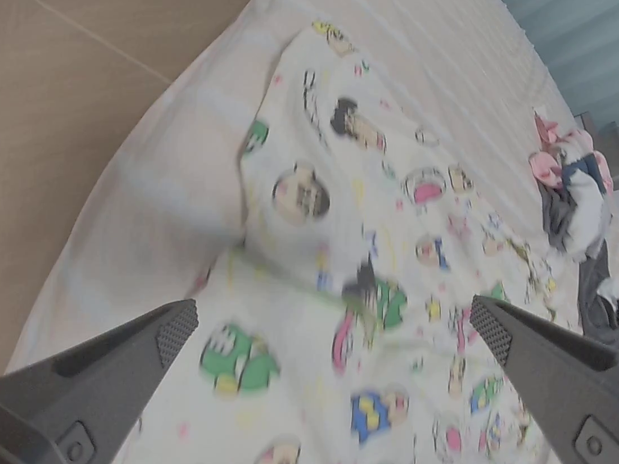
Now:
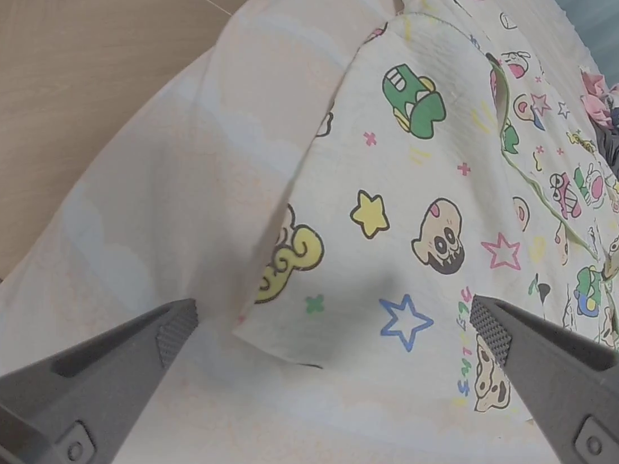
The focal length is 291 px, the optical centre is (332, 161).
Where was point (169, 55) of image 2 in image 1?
[82, 129]
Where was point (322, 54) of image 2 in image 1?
hidden
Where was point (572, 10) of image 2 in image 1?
[533, 23]
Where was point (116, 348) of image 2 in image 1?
on the gripper
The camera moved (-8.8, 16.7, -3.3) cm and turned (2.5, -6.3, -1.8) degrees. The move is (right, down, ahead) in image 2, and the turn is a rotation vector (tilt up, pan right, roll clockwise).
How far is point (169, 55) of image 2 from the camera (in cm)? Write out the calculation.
Match in image 1: (82, 129)
Lens distortion: too large to triangulate
Depth ~ 54.1 cm
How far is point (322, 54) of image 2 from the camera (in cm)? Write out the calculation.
Match in image 1: hidden, so can't triangulate
Depth ~ 15.9 cm
